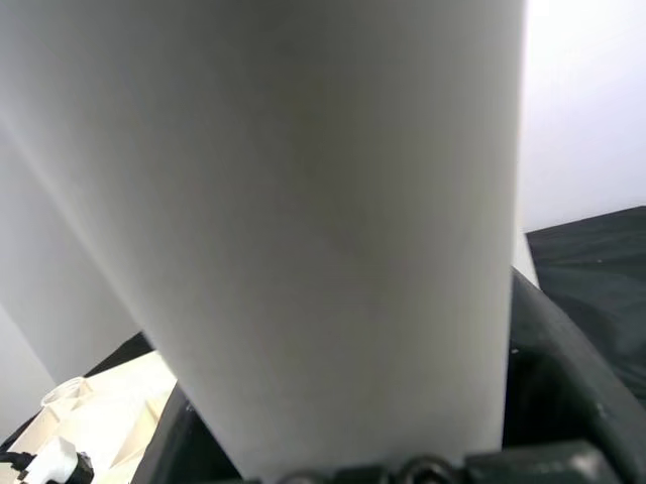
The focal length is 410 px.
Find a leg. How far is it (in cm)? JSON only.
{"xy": [304, 223], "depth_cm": 4.8}
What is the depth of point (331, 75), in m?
0.043
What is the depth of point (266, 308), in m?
0.054
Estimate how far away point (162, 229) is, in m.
0.050
